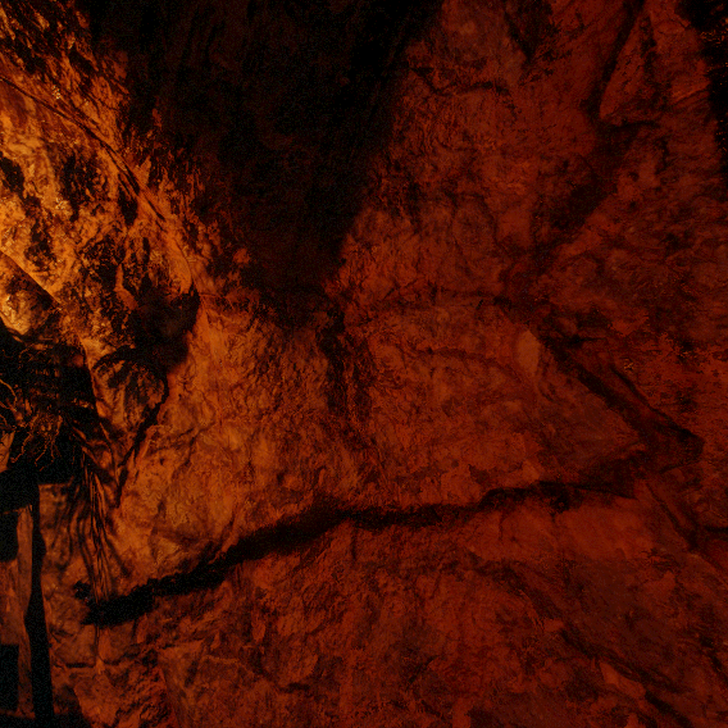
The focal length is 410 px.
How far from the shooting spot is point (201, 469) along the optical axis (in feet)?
7.20

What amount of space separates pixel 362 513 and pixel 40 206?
217 centimetres

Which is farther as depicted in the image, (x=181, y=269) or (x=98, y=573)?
(x=98, y=573)

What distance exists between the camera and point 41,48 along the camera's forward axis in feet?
4.64

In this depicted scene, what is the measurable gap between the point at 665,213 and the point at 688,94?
384 mm

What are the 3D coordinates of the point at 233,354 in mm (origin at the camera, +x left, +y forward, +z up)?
(618, 1925, 48)

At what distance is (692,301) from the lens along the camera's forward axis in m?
1.32

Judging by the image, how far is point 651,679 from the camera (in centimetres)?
131

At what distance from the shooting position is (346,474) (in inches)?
73.9

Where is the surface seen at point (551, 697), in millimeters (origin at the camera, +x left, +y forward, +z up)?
(-646, 1467, -1151)

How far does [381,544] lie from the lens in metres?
1.79

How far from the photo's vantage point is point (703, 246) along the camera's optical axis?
4.29ft

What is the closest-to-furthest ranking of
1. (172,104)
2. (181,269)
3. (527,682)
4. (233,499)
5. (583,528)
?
(583,528), (527,682), (172,104), (233,499), (181,269)

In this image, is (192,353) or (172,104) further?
(192,353)

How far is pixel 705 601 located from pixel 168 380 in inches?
93.8

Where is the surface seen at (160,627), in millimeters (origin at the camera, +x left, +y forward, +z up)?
(1037, 2105, -1337)

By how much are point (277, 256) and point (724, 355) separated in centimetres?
171

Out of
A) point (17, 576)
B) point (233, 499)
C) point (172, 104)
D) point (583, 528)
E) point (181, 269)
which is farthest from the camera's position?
point (17, 576)

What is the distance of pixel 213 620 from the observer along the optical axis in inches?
80.1

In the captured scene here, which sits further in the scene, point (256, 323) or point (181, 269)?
point (181, 269)

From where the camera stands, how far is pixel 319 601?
1.78 metres

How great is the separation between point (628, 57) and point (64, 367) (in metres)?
2.94

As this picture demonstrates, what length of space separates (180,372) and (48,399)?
2.20 feet
